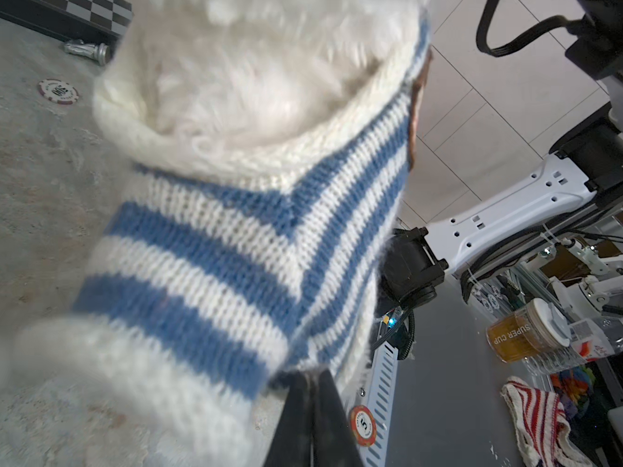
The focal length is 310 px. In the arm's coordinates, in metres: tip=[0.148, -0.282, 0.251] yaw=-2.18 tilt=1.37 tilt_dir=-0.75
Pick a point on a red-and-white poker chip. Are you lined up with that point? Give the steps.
Red-and-white poker chip: at (362, 421)
Where the gripper would land if it went straight down: below the image
Offset right in the image ≈ 0.237 m
Offset up in the image ≈ 0.089 m
Image right, in the arm's axes = (cos(yaw), sin(yaw)) = (cos(-2.18), sin(-2.18)) = (-0.572, -0.820)
Image up, in the arm's axes = (-sin(yaw), cos(yaw)) = (0.820, -0.572)
Move = offset right · image right + offset up · image up = 0.237 · (-0.572, -0.820) + 0.089 · (0.820, -0.572) = (-0.063, -0.245) m
Target = tip + move = (0.148, -0.282) + (-0.063, -0.245) = (0.085, -0.527) m
Distance to move = √((-0.063)² + (-0.245)²) = 0.253 m
Lined up (within 0.02 m)? 0.253 ≥ 0.02, so no
